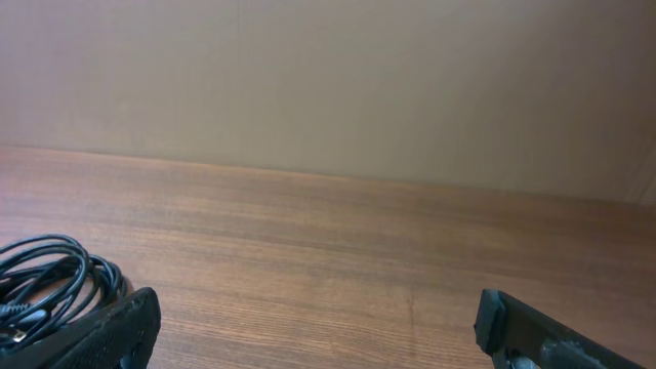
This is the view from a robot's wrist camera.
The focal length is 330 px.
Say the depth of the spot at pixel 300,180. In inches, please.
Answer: 23.8 inches
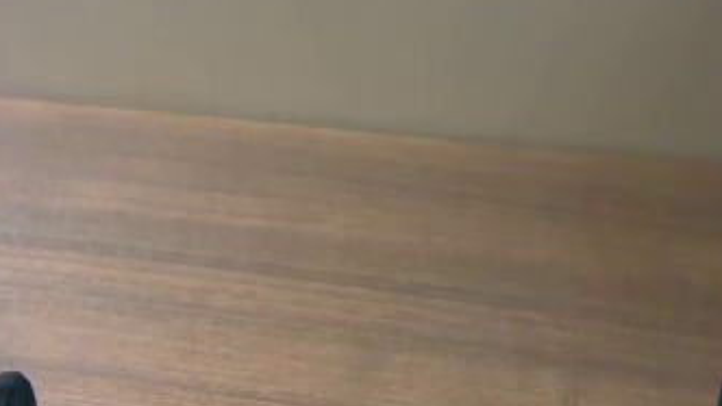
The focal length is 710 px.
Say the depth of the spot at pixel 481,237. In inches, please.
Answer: 19.1 inches
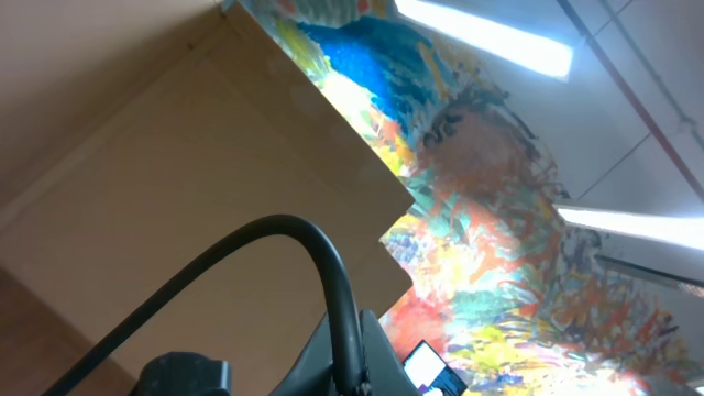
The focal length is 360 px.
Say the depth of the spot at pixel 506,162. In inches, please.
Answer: 95.5 inches
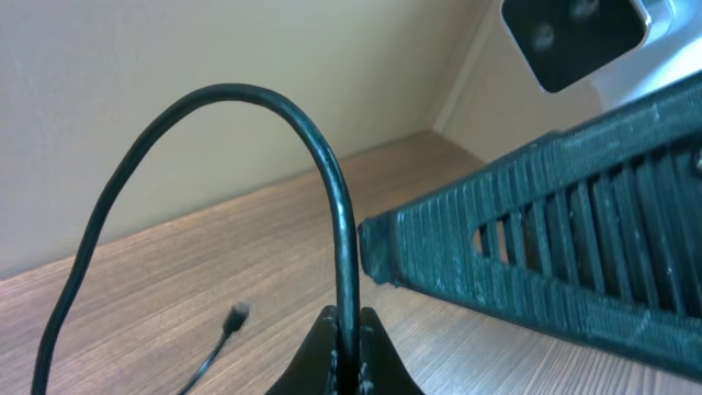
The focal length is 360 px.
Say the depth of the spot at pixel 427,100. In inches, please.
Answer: 34.4 inches
